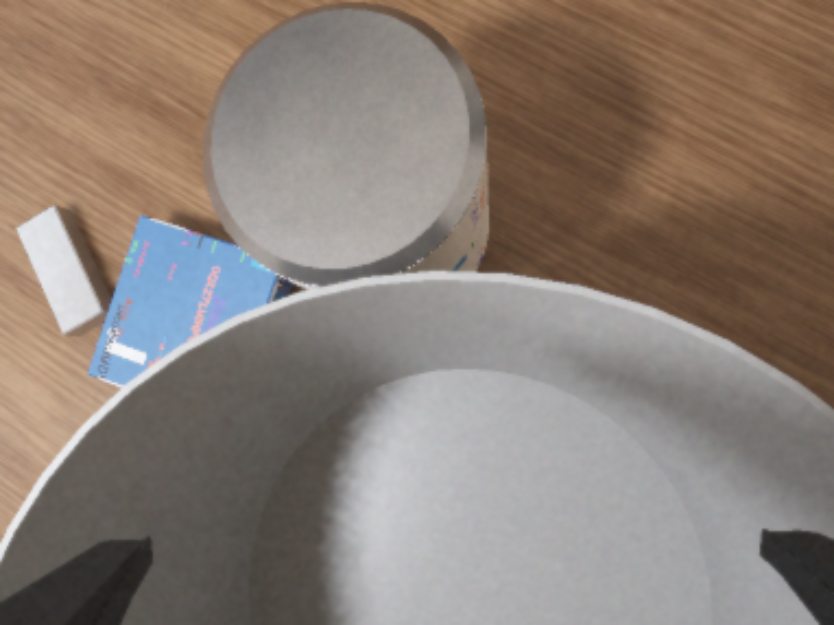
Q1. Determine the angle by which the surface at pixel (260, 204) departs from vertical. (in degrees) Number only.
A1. 90

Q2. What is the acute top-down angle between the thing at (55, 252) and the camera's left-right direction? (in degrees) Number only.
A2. 62

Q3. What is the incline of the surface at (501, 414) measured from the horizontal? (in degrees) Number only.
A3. 0

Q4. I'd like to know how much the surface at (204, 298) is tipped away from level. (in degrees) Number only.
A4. 0

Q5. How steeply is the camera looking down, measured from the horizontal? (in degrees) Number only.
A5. 82

